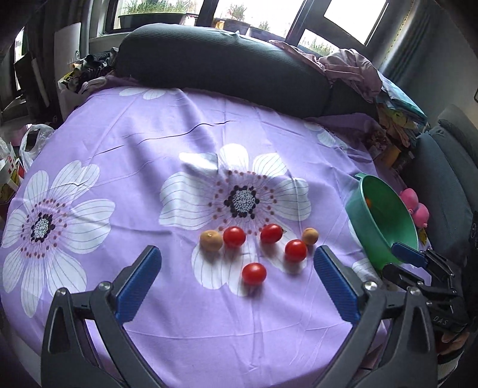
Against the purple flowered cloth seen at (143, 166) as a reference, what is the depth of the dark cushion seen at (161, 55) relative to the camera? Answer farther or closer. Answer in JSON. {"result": "farther"}
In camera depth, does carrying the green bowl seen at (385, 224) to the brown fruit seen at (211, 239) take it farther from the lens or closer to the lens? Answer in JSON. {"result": "closer"}
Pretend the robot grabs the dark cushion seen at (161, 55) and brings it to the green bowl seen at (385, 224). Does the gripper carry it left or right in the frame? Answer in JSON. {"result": "right"}
